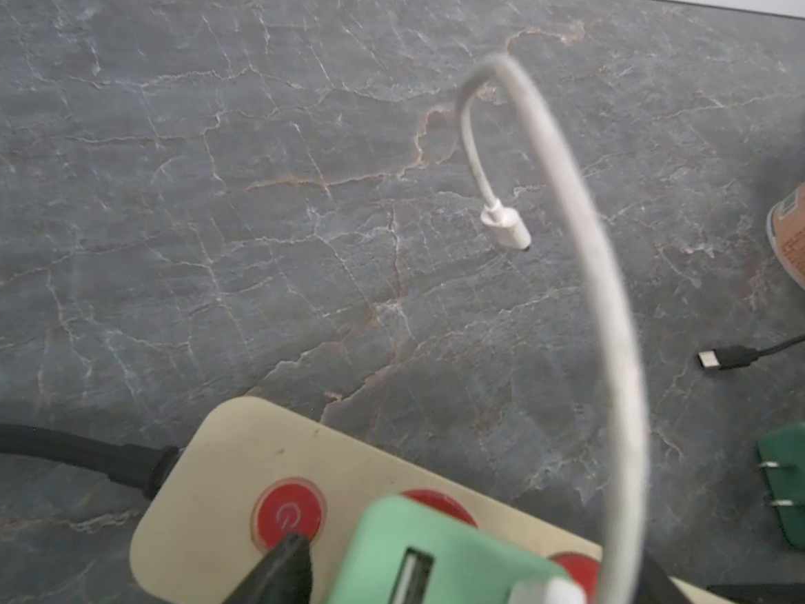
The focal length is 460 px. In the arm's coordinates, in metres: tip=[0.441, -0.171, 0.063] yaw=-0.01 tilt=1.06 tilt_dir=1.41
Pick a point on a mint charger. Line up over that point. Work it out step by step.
Mint charger: pixel (416, 554)
Where the gripper would land: (459, 547)
Error right in the image ≈ -0.013 m
Error up in the image ≈ -0.002 m
Image right, in the arm's axes = (cos(yaw), sin(yaw)) = (cos(-0.01), sin(-0.01)) = (1.000, -0.010)
Image up, in the arm's axes = (-sin(yaw), cos(yaw)) = (0.010, 1.000)
Move = error right · image right + error up · image up = -0.013 · (1.000, -0.010) + (-0.002) · (0.010, 1.000) = (-0.013, -0.002) m
Target = tip + move = (0.441, -0.171) + (-0.013, -0.002) = (0.428, -0.173) m
Length of the move = √((-0.013)² + (-0.002)²) = 0.013 m
Lined up before the move (within 0.02 m)? 0.013 < 0.02, so yes
